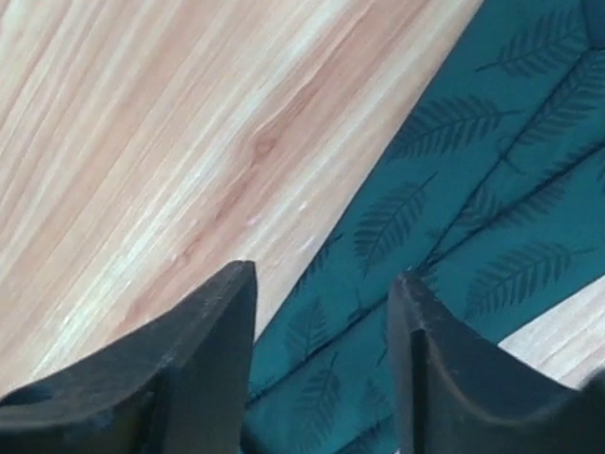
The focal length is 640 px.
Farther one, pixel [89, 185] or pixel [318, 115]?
pixel [89, 185]

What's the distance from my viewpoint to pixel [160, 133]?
roughly 247mm

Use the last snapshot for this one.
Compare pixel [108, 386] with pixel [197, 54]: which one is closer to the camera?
pixel [108, 386]

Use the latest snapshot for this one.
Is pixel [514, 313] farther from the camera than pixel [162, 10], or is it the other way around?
pixel [162, 10]

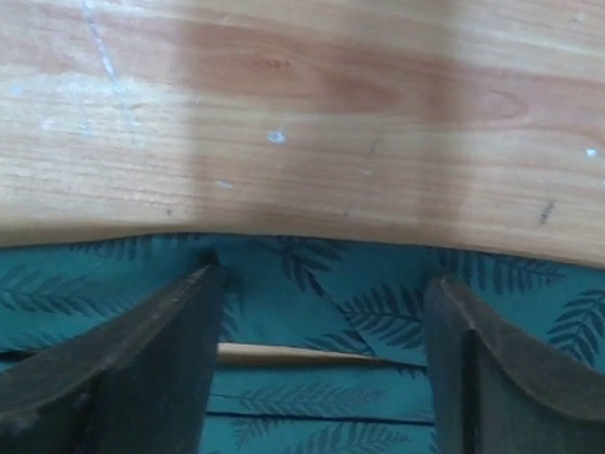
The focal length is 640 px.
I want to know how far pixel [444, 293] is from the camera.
roughly 123mm

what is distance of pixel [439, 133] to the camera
roughly 133mm

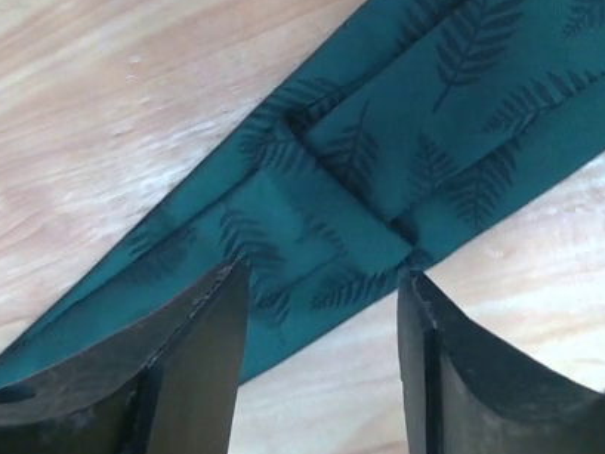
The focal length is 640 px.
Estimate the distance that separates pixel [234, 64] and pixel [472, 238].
roughly 81mm

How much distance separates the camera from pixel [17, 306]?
roughly 225mm

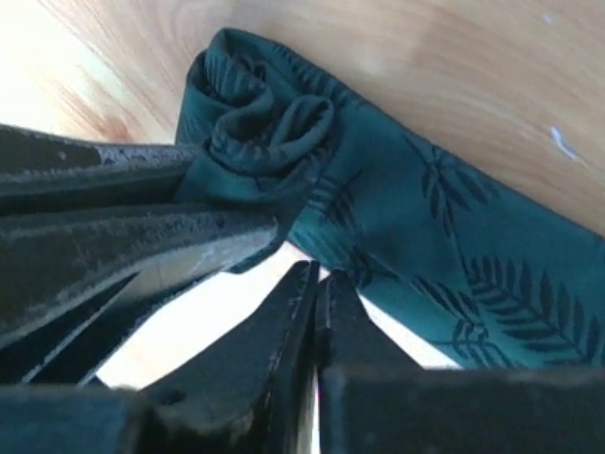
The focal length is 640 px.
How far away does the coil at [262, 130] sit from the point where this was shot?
roughly 131mm

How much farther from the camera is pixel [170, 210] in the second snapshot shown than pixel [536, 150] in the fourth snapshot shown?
28mm

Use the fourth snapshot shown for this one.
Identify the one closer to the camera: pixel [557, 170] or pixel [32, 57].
pixel [557, 170]

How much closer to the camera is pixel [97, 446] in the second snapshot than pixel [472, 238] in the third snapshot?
100mm

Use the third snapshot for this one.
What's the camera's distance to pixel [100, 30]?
roughly 179mm

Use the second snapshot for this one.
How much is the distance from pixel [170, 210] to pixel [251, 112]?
roughly 31mm

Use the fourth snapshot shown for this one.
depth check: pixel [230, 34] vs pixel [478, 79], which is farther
pixel [230, 34]

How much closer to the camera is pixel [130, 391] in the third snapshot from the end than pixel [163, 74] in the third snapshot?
92mm

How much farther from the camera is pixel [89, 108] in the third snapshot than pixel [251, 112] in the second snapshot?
57mm

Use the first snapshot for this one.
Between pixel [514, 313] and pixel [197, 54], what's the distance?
roughly 144mm

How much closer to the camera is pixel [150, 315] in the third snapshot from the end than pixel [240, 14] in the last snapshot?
30mm

